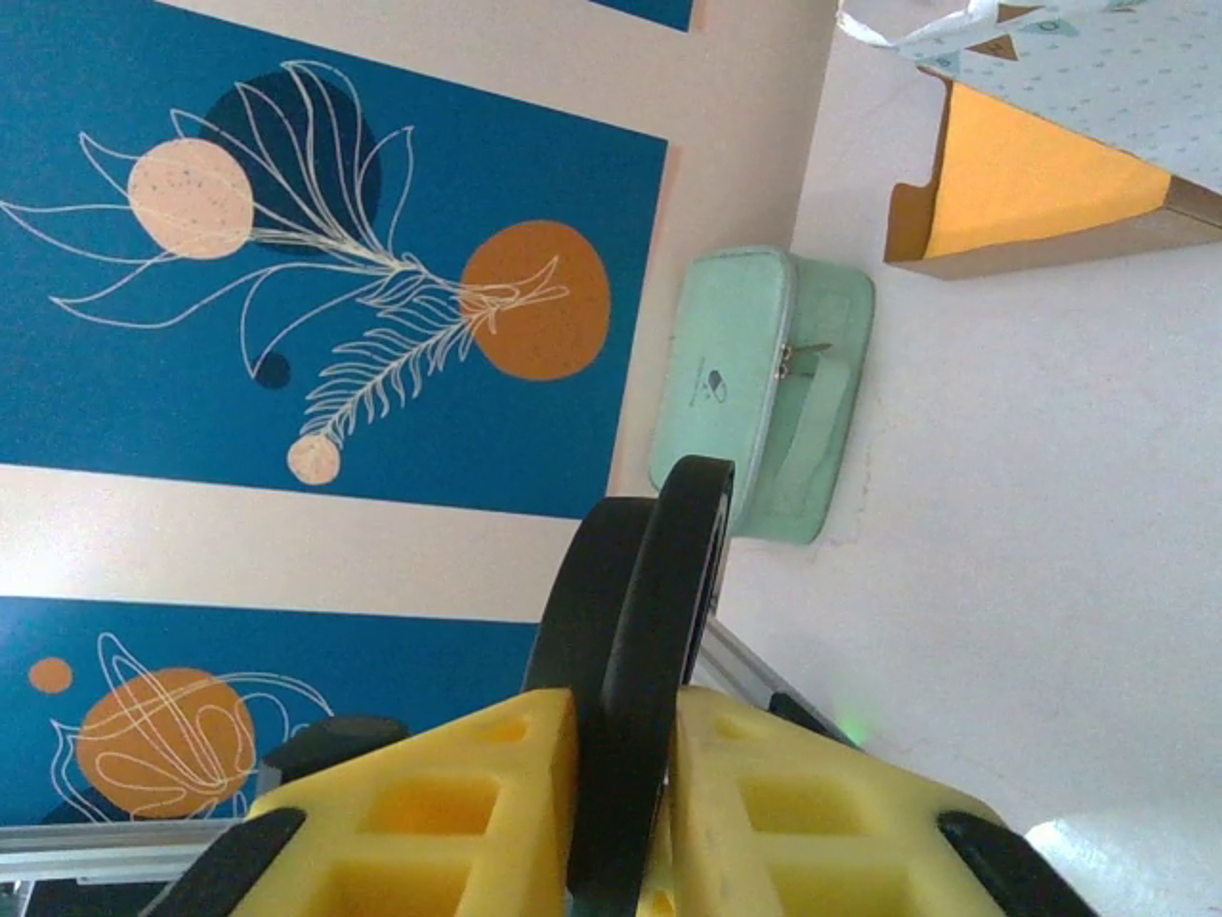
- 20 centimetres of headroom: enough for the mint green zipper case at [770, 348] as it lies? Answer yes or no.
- yes
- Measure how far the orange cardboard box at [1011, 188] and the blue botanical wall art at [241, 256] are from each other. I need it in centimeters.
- 63 centimetres
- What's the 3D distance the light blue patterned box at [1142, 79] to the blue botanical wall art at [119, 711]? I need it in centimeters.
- 89 centimetres
